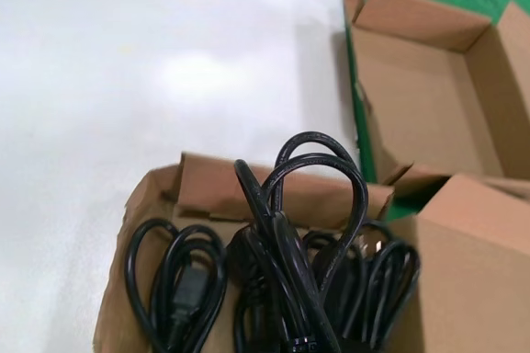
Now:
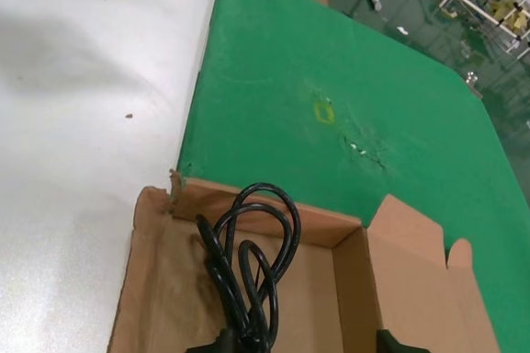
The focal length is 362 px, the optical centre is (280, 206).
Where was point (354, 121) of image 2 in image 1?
out of view
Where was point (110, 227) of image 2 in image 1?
[316, 35]
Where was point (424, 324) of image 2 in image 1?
out of view
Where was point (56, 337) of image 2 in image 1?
[307, 90]
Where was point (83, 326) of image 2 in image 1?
[319, 86]
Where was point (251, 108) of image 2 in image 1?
out of view
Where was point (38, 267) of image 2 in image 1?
[284, 54]
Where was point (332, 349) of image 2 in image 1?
[475, 113]
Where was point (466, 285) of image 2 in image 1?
out of view
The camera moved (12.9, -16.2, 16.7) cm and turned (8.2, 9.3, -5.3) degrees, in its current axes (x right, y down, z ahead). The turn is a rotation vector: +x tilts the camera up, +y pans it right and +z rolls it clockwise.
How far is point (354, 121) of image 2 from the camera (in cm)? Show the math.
In image 1: out of view, so can't triangulate
Depth by eye: about 52.6 cm
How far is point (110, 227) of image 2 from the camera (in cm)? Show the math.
In image 1: (316, 35)
Lens distortion: small
Without the rotation = (316, 35) rotated by (-8.2, -9.3, 5.3) degrees = (269, 97)
Shift in x = 269 - 110 = 159 px
Pixels from centre = 269 - 280 = -11 px
Depth = (focal length * move right - pixels from centre * move ahead) / shift = (362 * 12.9 - (-11) * 16.7) / 159 = (4669.8 - (-183.7)) / 159 = 4853.5 / 159 = 30.5 cm
